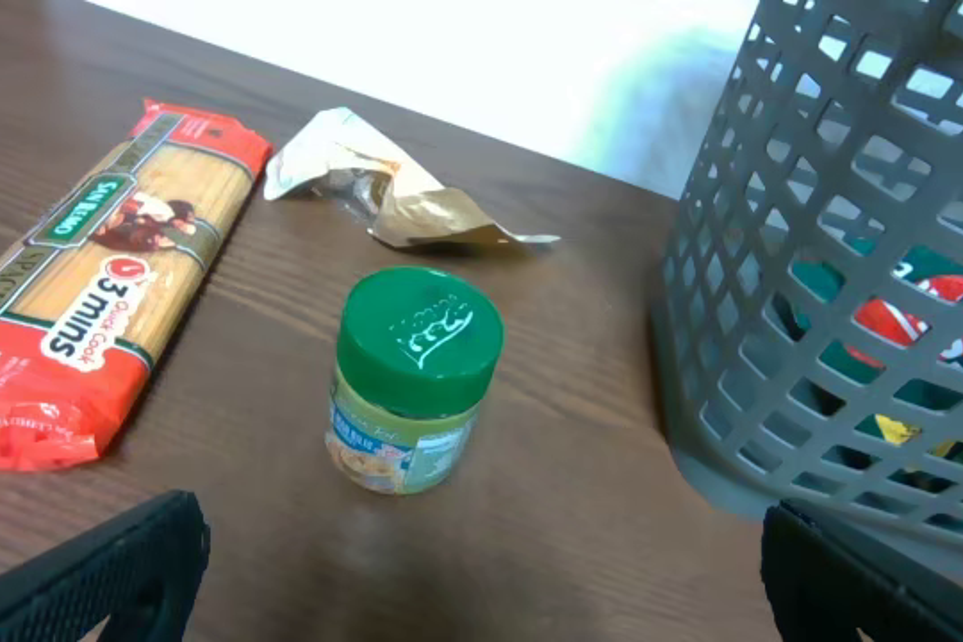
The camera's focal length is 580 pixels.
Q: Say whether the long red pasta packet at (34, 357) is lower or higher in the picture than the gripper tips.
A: Higher.
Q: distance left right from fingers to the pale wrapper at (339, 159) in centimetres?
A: Left: 10.1 centimetres.
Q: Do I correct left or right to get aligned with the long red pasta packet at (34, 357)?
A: Left.
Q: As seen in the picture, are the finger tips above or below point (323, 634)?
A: Above.
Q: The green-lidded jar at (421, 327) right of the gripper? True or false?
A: False.
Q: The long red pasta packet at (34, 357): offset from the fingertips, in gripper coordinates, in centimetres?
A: Left: 18.2 centimetres, then down: 4.3 centimetres, then forward: 13.2 centimetres.
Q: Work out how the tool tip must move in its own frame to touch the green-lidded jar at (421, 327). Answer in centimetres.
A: Left: 2.4 centimetres, then down: 3.0 centimetres, then forward: 13.2 centimetres.
